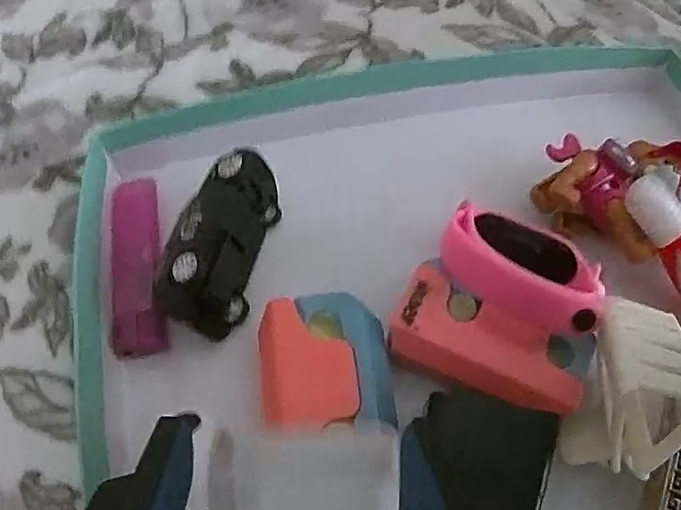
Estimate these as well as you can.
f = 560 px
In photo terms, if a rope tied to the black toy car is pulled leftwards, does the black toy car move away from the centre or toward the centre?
Away from the centre.

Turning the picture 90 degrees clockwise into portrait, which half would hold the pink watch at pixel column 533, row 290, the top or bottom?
Bottom.

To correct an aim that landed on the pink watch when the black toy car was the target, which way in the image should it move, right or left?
Left.

